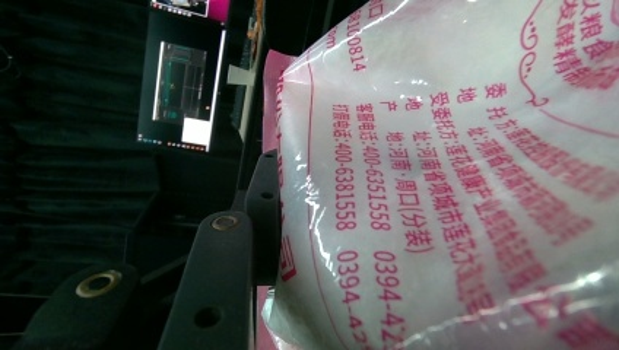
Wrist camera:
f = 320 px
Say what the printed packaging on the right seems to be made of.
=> Thin, shiny plastic
Is the spot at pixel (264, 34) further away from the camera than the spot at pixel (67, 110)? Return JSON.
=> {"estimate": false}
What's farther from the viewpoint: the spot at pixel (351, 114) or the spot at pixel (154, 91)? Return JSON.
=> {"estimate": "spot at pixel (154, 91)"}
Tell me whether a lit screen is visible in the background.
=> Yes, it is.
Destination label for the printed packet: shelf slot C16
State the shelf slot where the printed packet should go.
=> The printed packet should go in shelf slot C16.
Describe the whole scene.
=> A whitish plastic bag printed with pinkish-red Chinese text and phone numbers fills the right side, close to the camera. Dark gripper parts with round holes and metal fittings reach in from the lower left. Behind them is a dim area with dark curtain-like folds and a lit screen, and the view appears turned sideways.
How far into the scene is the bag at pixel (451, 146), counting from the camera? Report lengths in metres. Return JSON.
=> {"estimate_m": 0.10}
